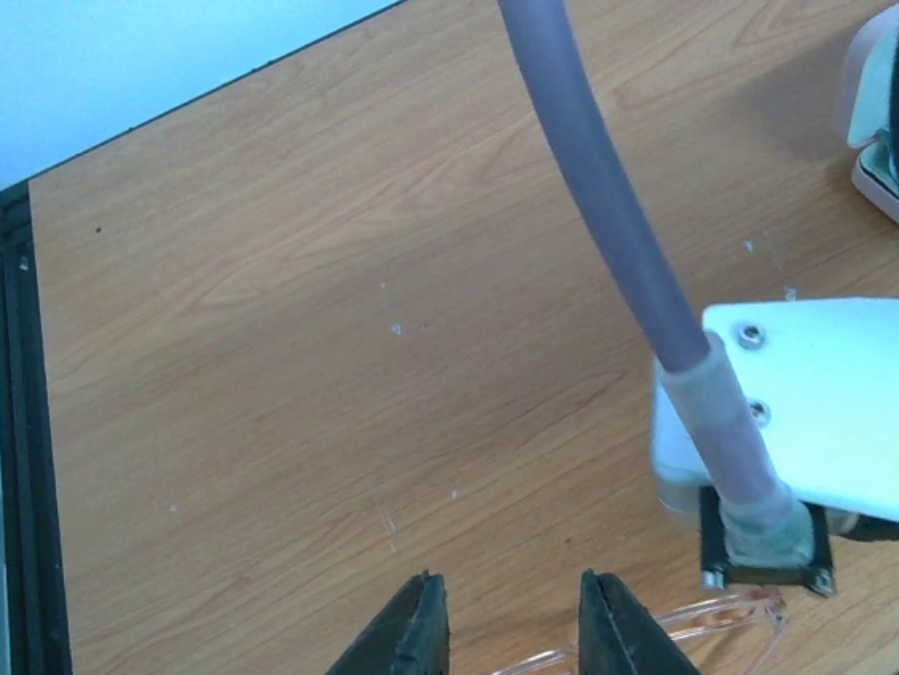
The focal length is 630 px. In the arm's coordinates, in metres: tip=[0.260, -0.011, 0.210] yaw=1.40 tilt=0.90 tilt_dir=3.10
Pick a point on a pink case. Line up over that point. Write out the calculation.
Pink case: pixel (864, 91)
Where the gripper would land: (589, 665)
Gap right in the image ≈ 0.158 m
Gap up in the image ≈ 0.263 m
Image right, in the arm's axes = (cos(yaw), sin(yaw)) = (cos(1.40), sin(1.40)) = (0.170, 0.985)
Image up, in the arm's axes = (-sin(yaw), cos(yaw)) = (-0.985, 0.170)
Move = gap right · image right + gap up · image up = 0.158 · (0.170, 0.985) + 0.263 · (-0.985, 0.170) = (-0.232, 0.200) m
New position = tip + move = (0.260, -0.011) + (-0.232, 0.200) = (0.028, 0.189) m
Distance to move = √((-0.232)² + 0.200²) = 0.306 m
Lined up to begin with (within 0.02 m)? 0.306 ≥ 0.02, so no
